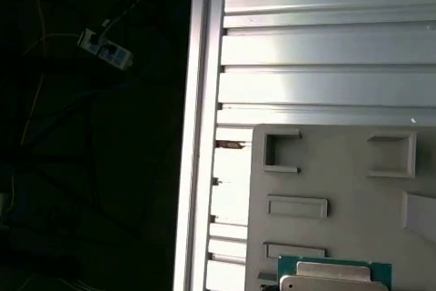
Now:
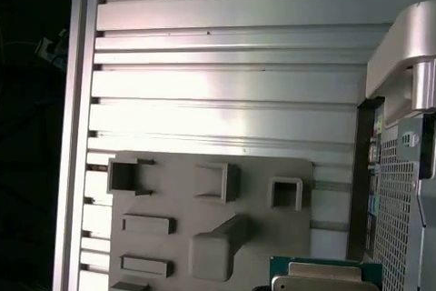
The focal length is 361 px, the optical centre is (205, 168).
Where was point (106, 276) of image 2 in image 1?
[242, 266]
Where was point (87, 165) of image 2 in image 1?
[215, 141]
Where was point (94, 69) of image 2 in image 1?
[222, 34]
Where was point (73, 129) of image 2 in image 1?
[198, 101]
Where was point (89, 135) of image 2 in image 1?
[218, 108]
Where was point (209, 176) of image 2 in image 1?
[371, 151]
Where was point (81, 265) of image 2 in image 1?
[208, 253]
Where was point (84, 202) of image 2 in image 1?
[212, 183]
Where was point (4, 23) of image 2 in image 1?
[46, 14]
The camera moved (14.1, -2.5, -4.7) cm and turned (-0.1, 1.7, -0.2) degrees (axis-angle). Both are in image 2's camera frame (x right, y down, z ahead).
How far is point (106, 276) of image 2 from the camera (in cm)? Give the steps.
Match in image 1: (242, 266)
Lens distortion: small
Without the rotation = (242, 266) rotated by (0.1, -1.7, 0.2) degrees = (231, 265)
Shift in x = 231 - 106 = 125 px
Pixels from centre = 231 - 205 = 26 px
Depth = (focal length × move right - pixels from centre × move ahead) / shift = (361 × 14.1 - 26 × (-4.7)) / 125 = (5090.1 - (-122.2)) / 125 = 5212.3 / 125 = 41.7 cm
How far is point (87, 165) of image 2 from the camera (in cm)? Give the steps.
Match in image 1: (215, 141)
Lens distortion: small
Without the rotation = (215, 141) rotated by (0.1, -1.7, 0.2) degrees = (204, 140)
Shift in x = 204 - 87 = 117 px
Pixels from centre = 204 - 205 = -1 px
Depth = (focal length × move right - pixels from centre × move ahead) / shift = (361 × 14.1 - (-1) × (-4.7)) / 117 = (5090.1 - 4.7) / 117 = 5085.4 / 117 = 43.5 cm
